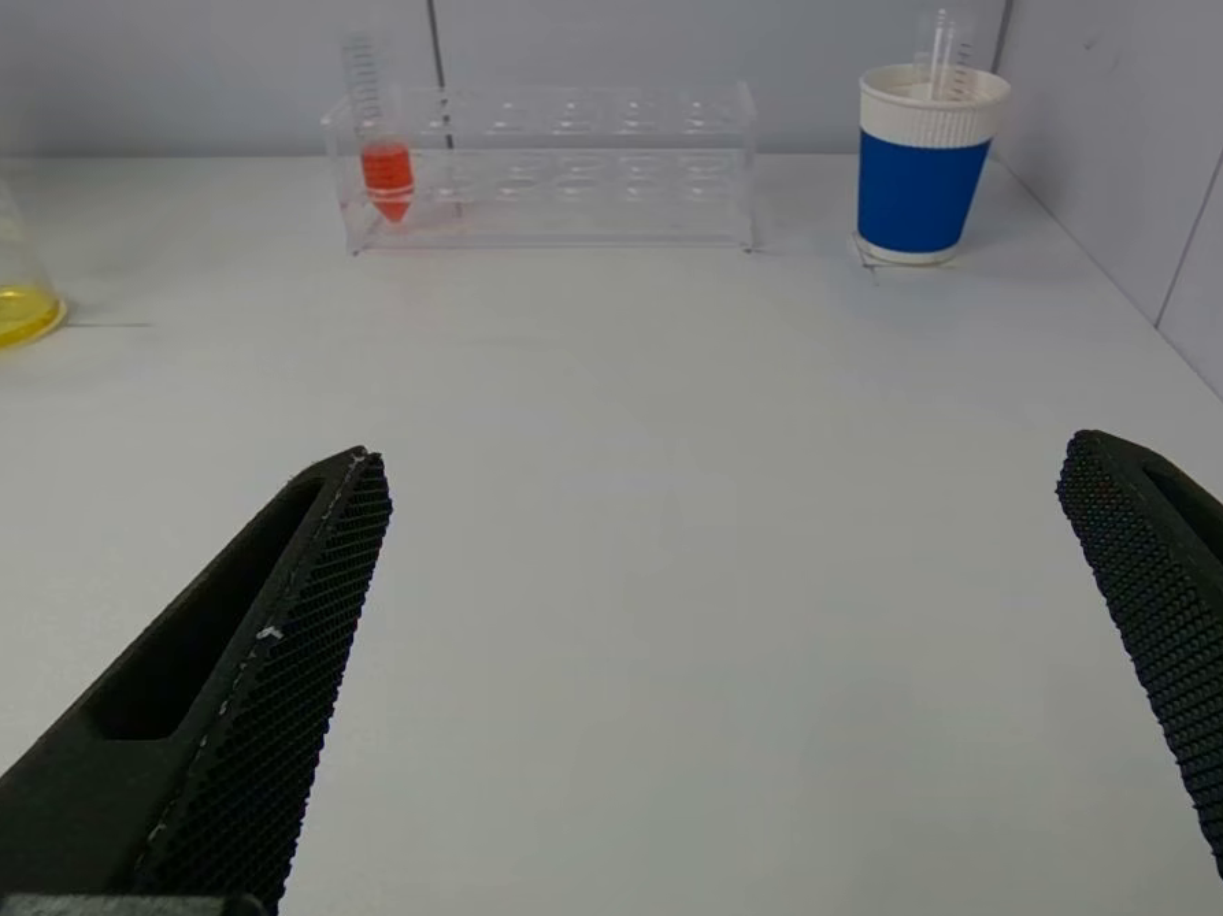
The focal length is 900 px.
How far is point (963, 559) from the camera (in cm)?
31.5
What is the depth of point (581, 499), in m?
0.342
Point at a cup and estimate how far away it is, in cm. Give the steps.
Location: (926, 134)
Endpoints: (930, 263), (935, 100)
Span in pixels = √((935 - 930)² + (263 - 100)²) = 163 px
Actual span ≈ 8.7 cm
Distance = focal length × actual span / span in pixels = 900 × 8.7 / 163 = 48.0 cm
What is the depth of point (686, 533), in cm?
32.7
